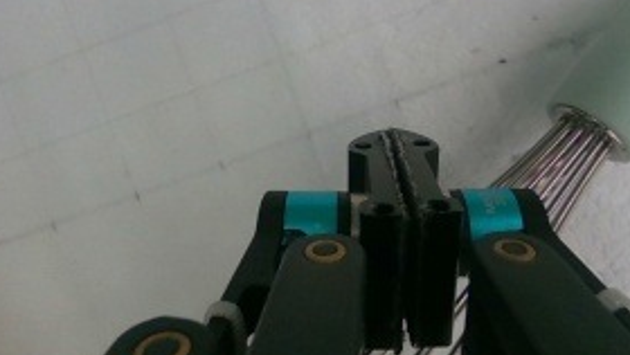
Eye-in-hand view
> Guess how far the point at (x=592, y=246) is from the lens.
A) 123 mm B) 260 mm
A) 123 mm
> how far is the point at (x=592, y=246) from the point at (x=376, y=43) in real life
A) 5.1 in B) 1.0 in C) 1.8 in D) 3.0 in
D) 3.0 in
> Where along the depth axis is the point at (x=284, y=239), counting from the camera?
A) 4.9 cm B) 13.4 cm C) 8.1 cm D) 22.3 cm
C) 8.1 cm
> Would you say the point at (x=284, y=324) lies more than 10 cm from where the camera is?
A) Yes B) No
B) No
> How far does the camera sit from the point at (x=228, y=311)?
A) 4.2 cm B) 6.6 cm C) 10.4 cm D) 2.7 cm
B) 6.6 cm
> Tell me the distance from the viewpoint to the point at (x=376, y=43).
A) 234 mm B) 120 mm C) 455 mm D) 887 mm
B) 120 mm
